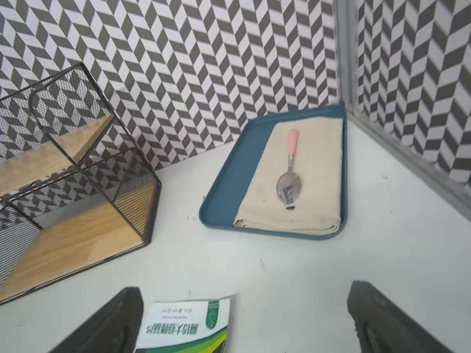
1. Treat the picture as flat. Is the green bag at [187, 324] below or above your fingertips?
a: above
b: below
b
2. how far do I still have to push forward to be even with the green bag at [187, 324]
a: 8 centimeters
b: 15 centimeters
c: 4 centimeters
a
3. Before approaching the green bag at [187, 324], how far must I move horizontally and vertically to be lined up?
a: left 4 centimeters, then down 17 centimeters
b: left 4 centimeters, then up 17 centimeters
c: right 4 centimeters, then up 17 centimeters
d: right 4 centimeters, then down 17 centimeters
a
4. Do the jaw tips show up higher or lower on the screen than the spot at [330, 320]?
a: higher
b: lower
a
